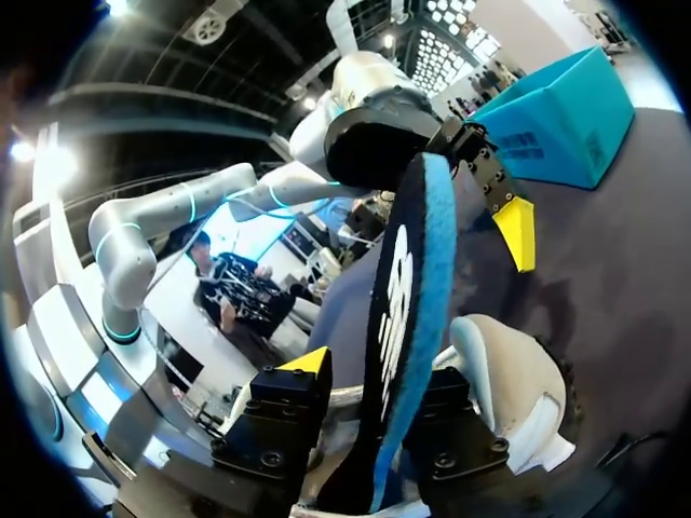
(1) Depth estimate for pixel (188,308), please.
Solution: The camera is 232.3 centimeters from pixel (188,308).
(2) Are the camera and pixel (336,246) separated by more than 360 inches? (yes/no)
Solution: No.
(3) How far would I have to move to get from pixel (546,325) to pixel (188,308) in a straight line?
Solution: About 330.0 centimeters.
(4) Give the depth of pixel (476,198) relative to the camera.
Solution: That's 44.2 centimeters.
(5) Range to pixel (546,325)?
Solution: Roughly 14.4 centimeters.
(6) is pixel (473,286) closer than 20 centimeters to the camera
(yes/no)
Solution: No.
